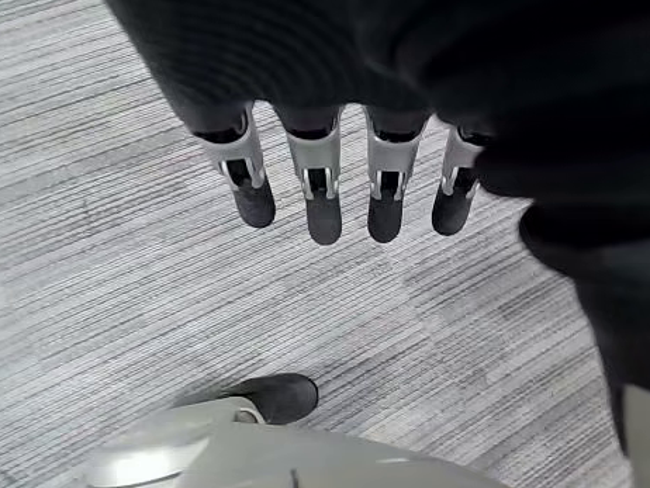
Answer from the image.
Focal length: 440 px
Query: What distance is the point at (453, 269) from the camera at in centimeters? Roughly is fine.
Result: 60
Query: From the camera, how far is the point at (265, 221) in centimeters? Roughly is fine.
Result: 19
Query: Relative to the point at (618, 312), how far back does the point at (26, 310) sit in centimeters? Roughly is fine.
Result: 43
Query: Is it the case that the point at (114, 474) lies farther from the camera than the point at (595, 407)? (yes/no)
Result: No.
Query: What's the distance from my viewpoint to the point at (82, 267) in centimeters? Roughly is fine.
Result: 51
